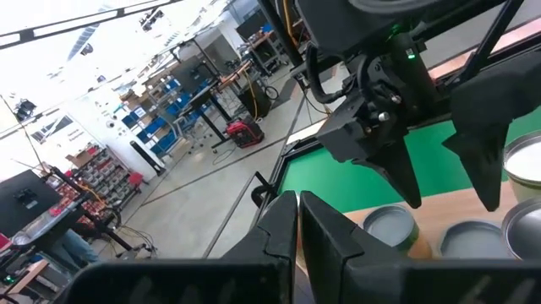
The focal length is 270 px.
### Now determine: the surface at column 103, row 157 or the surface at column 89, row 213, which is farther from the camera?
The surface at column 103, row 157.

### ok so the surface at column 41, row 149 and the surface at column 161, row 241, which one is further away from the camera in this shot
The surface at column 41, row 149.

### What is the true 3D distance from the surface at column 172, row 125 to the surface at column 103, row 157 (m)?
1.61 metres.

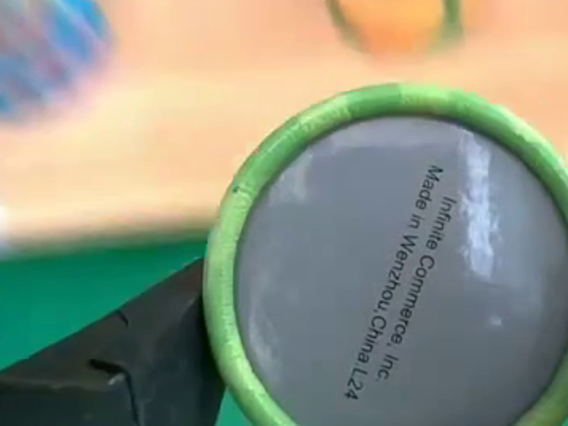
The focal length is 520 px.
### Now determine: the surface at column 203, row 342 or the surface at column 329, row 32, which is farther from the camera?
The surface at column 329, row 32.

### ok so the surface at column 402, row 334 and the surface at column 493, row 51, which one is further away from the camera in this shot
The surface at column 493, row 51.

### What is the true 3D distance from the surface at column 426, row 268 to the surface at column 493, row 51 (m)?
0.15 metres.

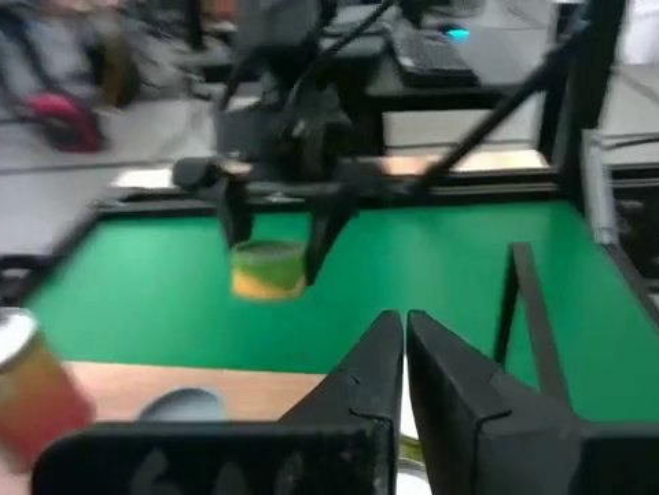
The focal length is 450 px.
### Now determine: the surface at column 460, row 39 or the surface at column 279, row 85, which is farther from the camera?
The surface at column 460, row 39.

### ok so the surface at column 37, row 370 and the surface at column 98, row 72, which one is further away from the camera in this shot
The surface at column 98, row 72.

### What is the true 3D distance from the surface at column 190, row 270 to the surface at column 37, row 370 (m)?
0.29 metres.

